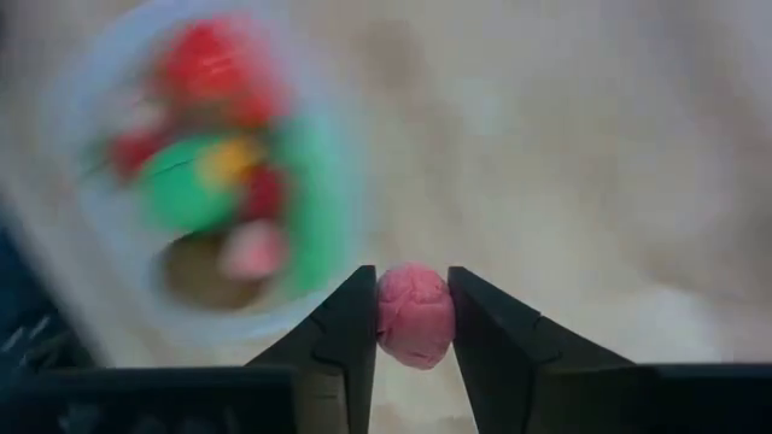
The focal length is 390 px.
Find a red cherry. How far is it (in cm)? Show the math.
Pixel: (267, 193)
Edge pixels: (248, 190), (284, 199)
Span in pixels = √((284 - 248)² + (199 - 190)²) = 37 px
True span ≈ 1.8 cm
Depth = focal length × true span / span in pixels = 390 × 1.8 / 37 = 19.0 cm
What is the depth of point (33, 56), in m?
0.264
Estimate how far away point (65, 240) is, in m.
0.313
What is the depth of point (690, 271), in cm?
17.6
